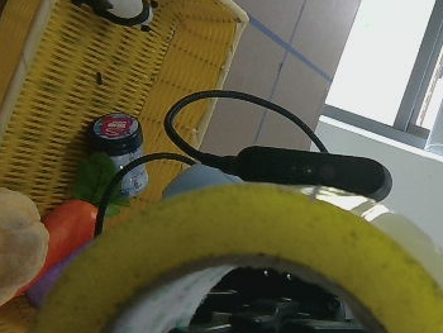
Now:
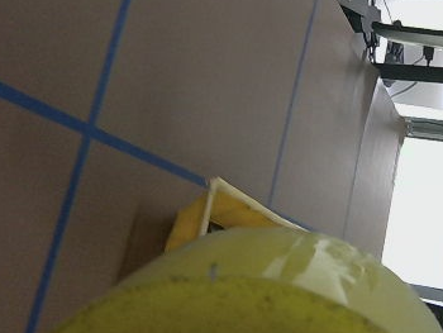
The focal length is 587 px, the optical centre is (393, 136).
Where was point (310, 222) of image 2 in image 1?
[251, 8]
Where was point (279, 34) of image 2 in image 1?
out of view
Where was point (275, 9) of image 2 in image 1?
out of view
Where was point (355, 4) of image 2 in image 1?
out of view
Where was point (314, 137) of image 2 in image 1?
out of view
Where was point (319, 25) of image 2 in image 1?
out of view
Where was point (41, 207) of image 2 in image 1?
out of view
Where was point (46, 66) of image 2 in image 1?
out of view
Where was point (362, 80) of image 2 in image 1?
out of view
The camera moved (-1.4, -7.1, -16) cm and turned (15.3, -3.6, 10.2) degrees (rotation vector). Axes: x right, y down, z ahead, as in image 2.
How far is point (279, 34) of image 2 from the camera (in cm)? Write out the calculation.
Match in image 1: out of view, so can't triangulate
Depth ≈ 85.4 cm
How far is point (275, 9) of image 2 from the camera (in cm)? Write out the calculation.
Match in image 1: out of view, so can't triangulate
Depth ≈ 83.1 cm
